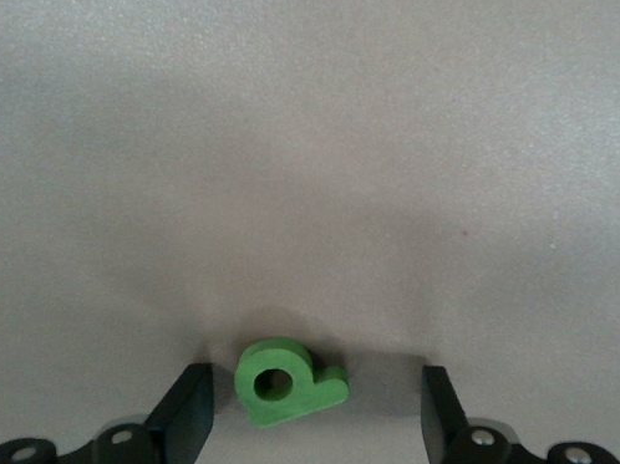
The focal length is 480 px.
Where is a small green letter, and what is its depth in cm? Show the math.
Pixel: (277, 383)
Endpoints: (277, 338), (301, 416)
Size in the image = sqrt((301 - 277)^2 + (416 - 338)^2) = 82 px
True size ≈ 2.5 cm
Distance from the camera = focal length * true size / size in the image = 480 * 2.5 / 82 = 14.6 cm
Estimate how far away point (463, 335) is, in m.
0.15
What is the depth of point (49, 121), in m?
0.14
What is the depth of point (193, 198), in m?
0.14
